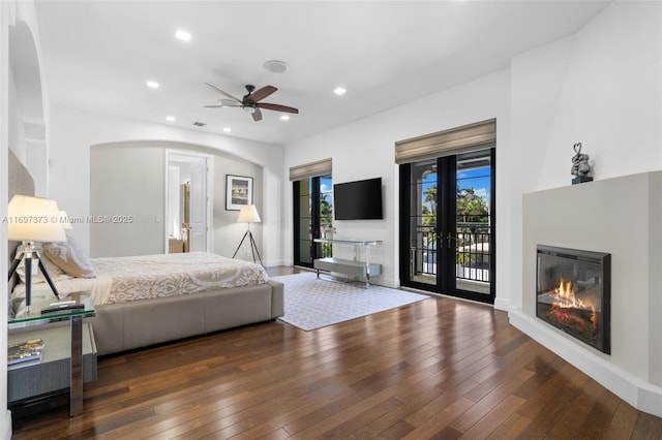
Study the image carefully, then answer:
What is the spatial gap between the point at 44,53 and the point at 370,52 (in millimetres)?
3440

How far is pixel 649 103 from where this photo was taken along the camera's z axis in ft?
7.62

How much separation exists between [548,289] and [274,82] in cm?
383

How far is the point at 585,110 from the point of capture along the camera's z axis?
2.92 metres

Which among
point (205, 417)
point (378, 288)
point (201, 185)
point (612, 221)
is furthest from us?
point (201, 185)

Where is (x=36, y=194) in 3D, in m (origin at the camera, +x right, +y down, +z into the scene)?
(-3.50, -0.30, 3.93)

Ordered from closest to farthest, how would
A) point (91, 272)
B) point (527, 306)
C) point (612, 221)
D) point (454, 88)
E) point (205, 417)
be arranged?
point (205, 417), point (612, 221), point (91, 272), point (527, 306), point (454, 88)

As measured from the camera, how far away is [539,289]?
10.3 ft

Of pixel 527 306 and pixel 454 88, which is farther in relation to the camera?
pixel 454 88

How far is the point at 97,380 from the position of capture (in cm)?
228

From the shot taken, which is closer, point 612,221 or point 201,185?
point 612,221

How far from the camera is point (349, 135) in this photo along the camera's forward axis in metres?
6.13

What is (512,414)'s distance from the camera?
1.88m

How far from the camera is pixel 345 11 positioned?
2824 mm

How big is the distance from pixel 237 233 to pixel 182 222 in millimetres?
2045

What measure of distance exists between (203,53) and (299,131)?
129 inches

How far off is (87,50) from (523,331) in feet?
17.3

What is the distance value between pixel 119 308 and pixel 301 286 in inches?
117

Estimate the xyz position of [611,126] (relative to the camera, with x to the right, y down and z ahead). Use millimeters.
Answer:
(2214, -738, 2604)

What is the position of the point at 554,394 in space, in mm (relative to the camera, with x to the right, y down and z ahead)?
(1431, 1114, 2111)

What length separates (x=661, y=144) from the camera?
219 cm

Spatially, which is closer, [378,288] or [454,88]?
[454,88]

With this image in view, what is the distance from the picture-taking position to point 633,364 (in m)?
2.09
